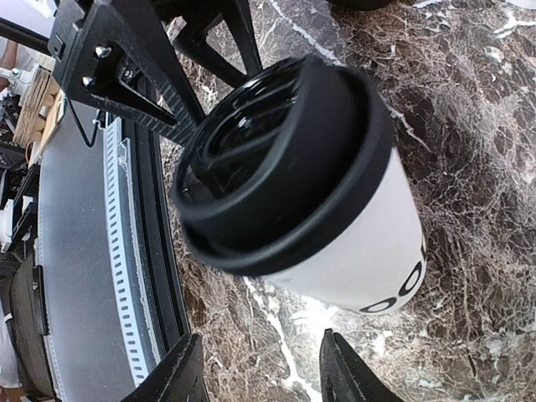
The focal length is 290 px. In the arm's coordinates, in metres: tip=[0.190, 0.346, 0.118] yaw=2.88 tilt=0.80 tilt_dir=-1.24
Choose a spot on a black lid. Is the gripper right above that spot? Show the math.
Black lid: at (269, 186)
Where the gripper would land: (339, 302)
Error right in the picture ~ 0.021 m (as if seen from straight overhead; perspective puts the point's pixel left of the landing spot)
Error up in the picture ~ 0.048 m
Picture right, in the arm's axes = (cos(yaw), sin(yaw)) = (cos(2.88), sin(2.88)) = (-0.966, 0.259)
Picture up, in the arm's axes = (-sin(yaw), cos(yaw)) = (-0.259, -0.966)
Move = error right * picture right + error up * picture up = 0.021 * (-0.966, 0.259) + 0.048 * (-0.259, -0.966) = (-0.033, -0.041) m
New position = tip + move = (0.190, 0.346) + (-0.033, -0.041) = (0.157, 0.305) m
Length of the move = sqrt((-0.033)**2 + (-0.041)**2) = 0.053 m
Lined up (within 0.02 m)? 0.053 >= 0.02, so no
